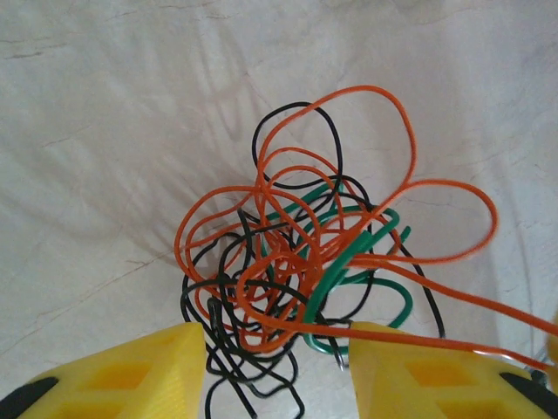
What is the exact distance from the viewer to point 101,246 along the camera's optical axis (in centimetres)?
12.5

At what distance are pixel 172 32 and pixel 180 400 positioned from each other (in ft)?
0.412

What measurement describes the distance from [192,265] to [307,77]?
10.7 centimetres

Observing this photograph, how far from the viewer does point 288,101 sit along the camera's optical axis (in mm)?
166

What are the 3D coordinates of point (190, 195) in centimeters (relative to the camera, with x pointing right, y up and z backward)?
(-3.5, 0.6, -14.2)

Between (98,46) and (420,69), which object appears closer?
(98,46)

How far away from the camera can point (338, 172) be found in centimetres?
18.4

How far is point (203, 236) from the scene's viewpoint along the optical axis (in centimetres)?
14.7

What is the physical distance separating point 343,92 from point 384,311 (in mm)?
142

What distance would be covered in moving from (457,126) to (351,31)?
0.413ft

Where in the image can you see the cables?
(301, 254)

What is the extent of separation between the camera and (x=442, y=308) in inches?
10.73

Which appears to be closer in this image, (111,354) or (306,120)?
(111,354)

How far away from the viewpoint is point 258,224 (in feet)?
0.513

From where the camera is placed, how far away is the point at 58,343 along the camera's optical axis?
0.119m

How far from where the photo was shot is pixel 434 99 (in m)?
0.238

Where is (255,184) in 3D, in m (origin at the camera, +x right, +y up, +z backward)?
(-0.008, 0.012, -0.157)

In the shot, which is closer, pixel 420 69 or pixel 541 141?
pixel 420 69
